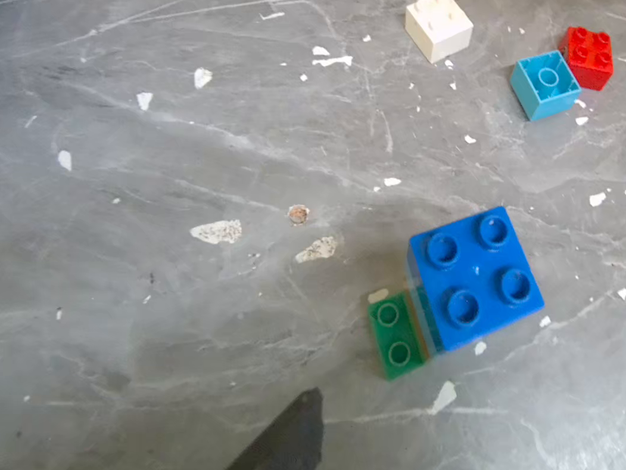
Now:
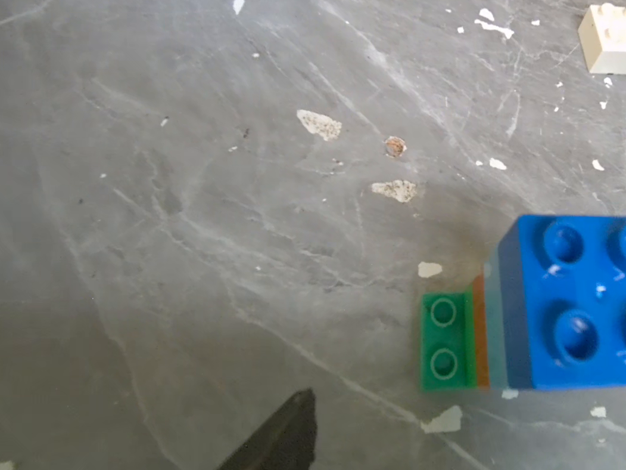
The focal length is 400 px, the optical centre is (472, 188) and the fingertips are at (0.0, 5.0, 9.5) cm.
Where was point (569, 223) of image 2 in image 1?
[443, 233]
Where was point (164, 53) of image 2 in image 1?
[14, 249]
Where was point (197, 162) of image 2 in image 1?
[119, 330]
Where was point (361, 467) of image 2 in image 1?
[399, 469]
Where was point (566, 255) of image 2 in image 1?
[448, 255]
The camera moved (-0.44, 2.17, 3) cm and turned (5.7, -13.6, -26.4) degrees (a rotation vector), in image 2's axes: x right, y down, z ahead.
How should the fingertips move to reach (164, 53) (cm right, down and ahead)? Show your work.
Match in image 1: (14, 249)
Lens distortion: small, but non-square pixels can throw off triangulation
Depth by eye ≈ 19.0 cm
Right of the camera ≈ -14.7 cm
Down from the camera ≈ -6.0 cm
Offset = (right, down, depth) - fingertips = (-14.7, -6.0, 19.0) - (0.0, 5.0, 9.5) = (-14.7, -11.0, 9.5) cm
Is that point where the fingertips would close? no
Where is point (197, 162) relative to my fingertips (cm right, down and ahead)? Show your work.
Match in image 1: (119, 330)
Lens distortion: small, but non-square pixels can throw off triangulation
Depth by eye ≈ 17.3 cm
Right of the camera = (x - centre x) · depth / focal length = (197 - 472) · 17.3 / 400 = -11.9 cm
Down from the camera = (y - centre y) · depth / focal length = (162 - 188) · 17.3 / 400 = -1.1 cm
Offset = (right, down, depth) - fingertips = (-11.9, -1.1, 17.3) - (0.0, 5.0, 9.5) = (-11.9, -6.1, 7.8) cm
Is that point where the fingertips would close? no
